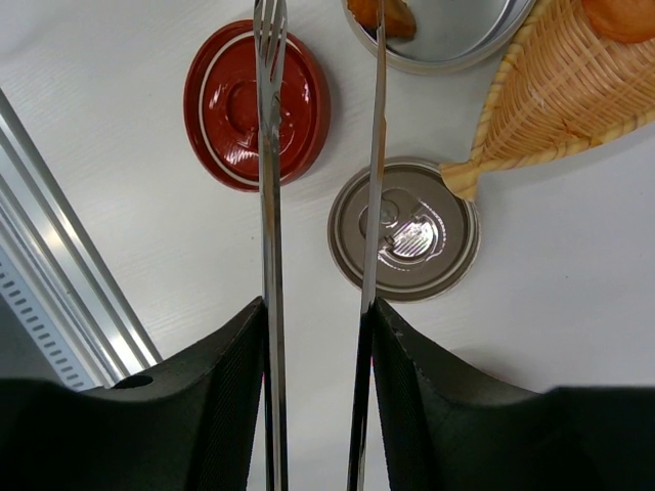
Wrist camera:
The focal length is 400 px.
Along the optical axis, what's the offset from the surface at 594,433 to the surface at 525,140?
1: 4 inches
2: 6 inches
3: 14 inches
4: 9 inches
4
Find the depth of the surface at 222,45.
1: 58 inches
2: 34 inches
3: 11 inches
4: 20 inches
3
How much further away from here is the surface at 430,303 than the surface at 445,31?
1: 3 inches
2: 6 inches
1
